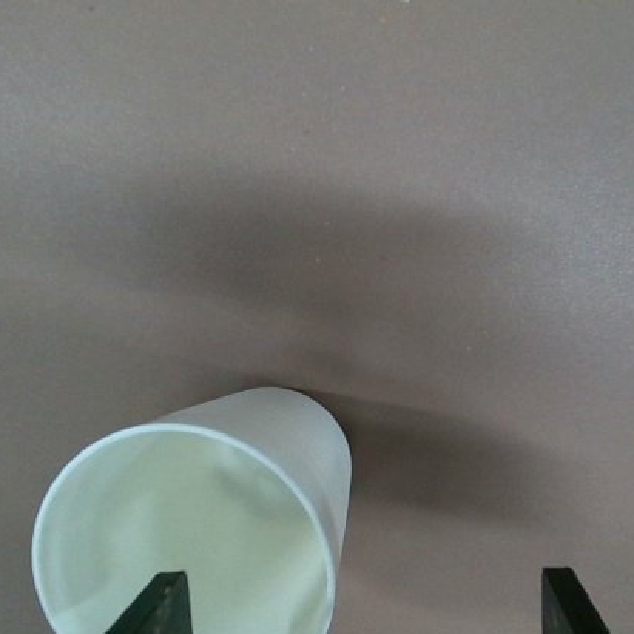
Input: Looking at the image, is the cup situated on the gripper's left or right?
Output: left
Input: After going 36 mm forward, am I still short of the cup?
Output: Yes.
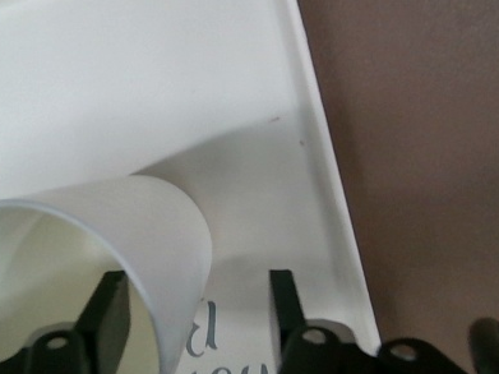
Input: Looking at the image, is the tray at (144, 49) situated on the gripper's left or right?
Output: left
Input: After going 70 mm forward, am I still short of the tray?
Output: No.
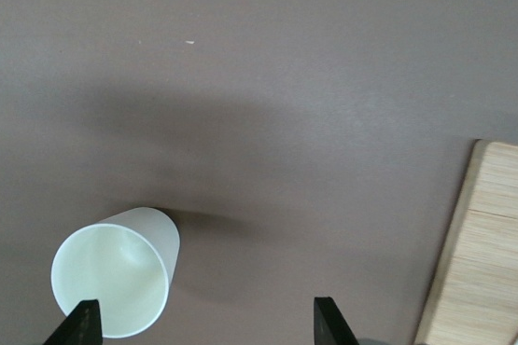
Input: Looking at the image, is the cup situated on the gripper's left or right?
Output: left
Input: After going 50 mm forward, am I still short of the wooden cutting board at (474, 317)?
Output: Yes.
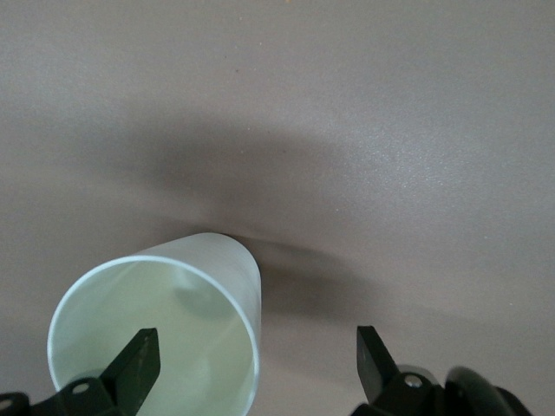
Input: Looking at the image, is the cup situated on the gripper's left or right?
Output: left
Input: After going 70 mm forward, am I still short of the cup?
Output: No.
